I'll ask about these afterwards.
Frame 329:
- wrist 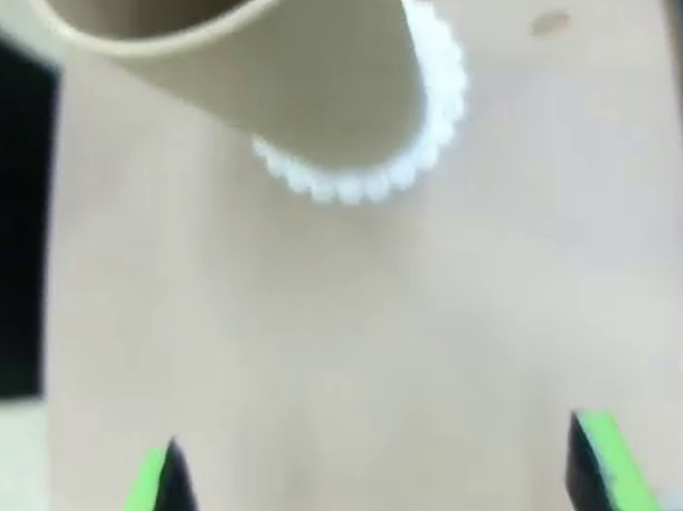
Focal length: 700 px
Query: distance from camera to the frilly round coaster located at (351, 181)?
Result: 28.4 cm
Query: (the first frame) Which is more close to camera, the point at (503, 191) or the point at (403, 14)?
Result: The point at (403, 14)
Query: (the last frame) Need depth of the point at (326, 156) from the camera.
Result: 25.1 cm
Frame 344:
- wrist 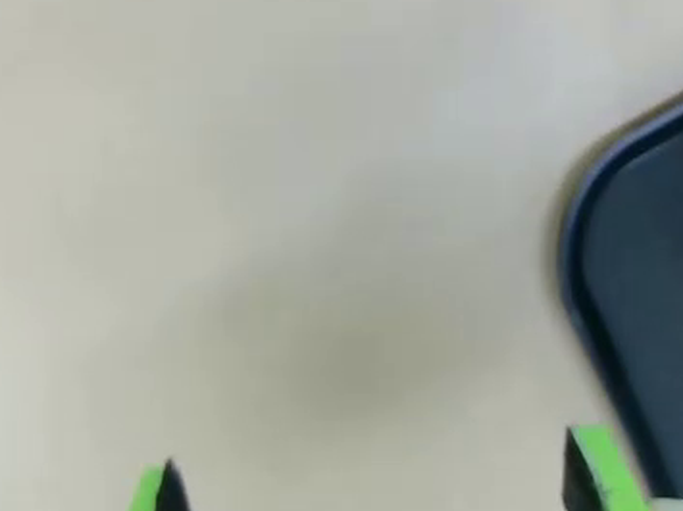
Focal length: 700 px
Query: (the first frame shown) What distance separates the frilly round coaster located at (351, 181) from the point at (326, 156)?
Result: 3.6 cm
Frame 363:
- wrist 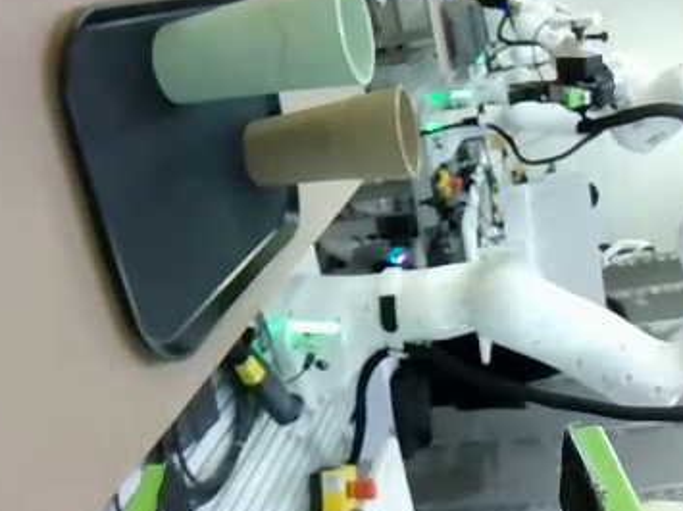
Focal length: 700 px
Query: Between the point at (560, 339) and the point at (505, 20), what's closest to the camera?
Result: The point at (560, 339)
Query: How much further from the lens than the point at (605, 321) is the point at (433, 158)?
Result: 144.6 cm
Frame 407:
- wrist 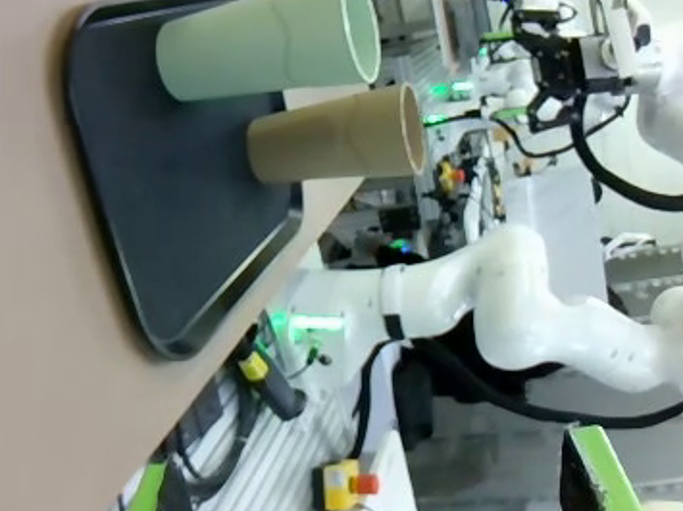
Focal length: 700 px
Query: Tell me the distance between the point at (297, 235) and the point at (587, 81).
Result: 38.0 cm
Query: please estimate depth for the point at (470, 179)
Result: 262.6 cm
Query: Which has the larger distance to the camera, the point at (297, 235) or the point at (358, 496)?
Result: The point at (358, 496)
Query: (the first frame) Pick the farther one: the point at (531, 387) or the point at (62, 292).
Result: The point at (62, 292)
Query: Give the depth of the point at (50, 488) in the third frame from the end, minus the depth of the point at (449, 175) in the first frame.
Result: 5.9 cm
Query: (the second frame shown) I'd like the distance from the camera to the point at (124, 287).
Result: 30.9 cm
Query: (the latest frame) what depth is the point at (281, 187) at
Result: 73.2 cm
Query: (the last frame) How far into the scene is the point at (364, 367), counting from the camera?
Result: 116.3 cm
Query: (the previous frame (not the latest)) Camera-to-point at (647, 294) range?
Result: 483.7 cm
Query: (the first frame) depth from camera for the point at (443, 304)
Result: 27.0 cm
